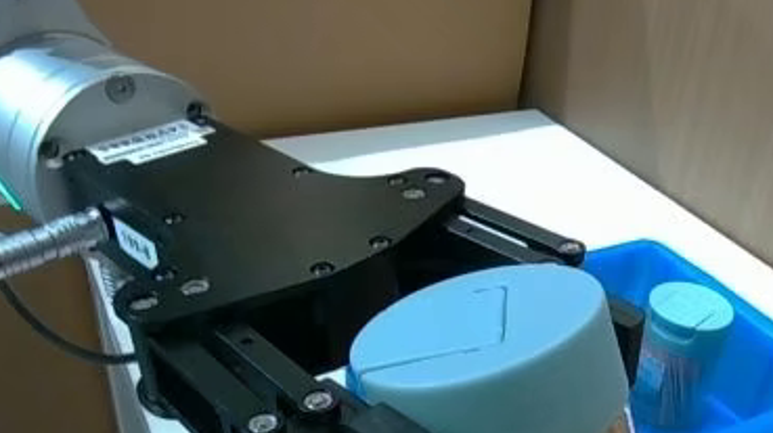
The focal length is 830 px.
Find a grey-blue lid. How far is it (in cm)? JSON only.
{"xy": [503, 358], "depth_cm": 13.8}
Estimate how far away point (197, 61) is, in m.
0.72
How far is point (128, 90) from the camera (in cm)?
22.5
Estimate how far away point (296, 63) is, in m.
0.77
